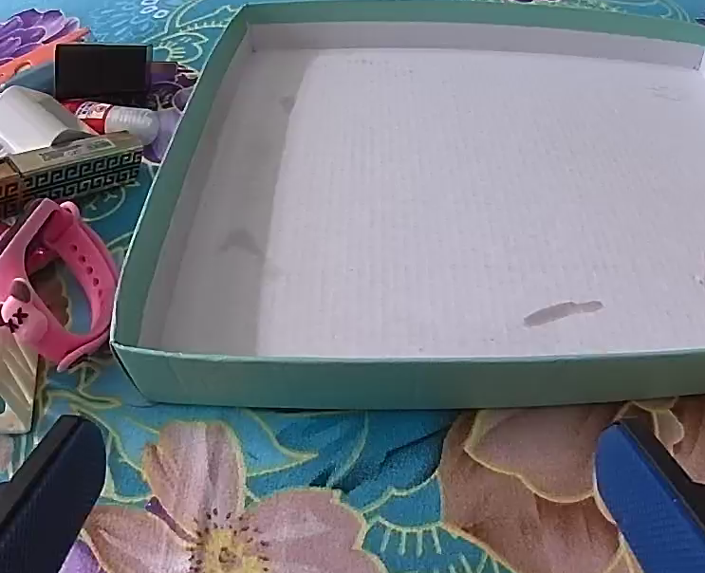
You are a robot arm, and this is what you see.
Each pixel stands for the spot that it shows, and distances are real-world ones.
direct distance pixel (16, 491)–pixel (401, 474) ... 11.1 centimetres
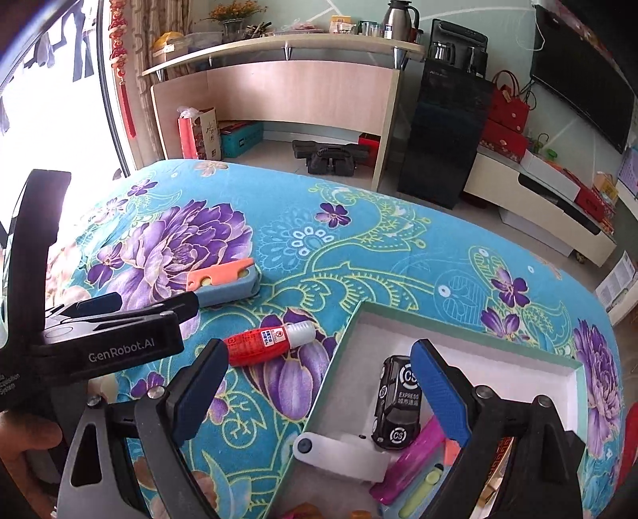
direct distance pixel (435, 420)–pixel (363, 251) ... 18.3 centimetres
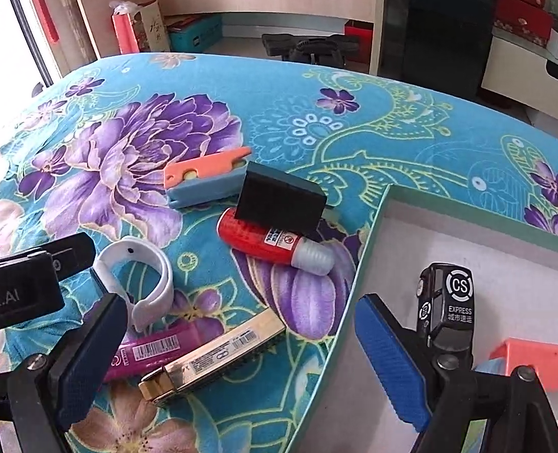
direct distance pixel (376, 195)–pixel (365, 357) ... 12.1 centimetres
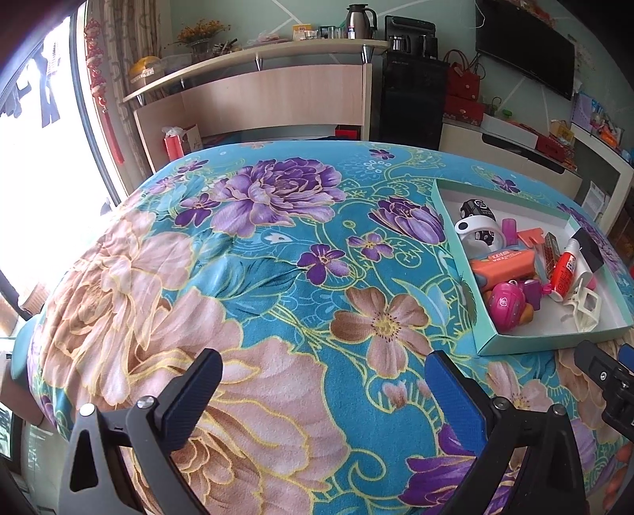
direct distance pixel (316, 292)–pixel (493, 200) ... 29.5 centimetres
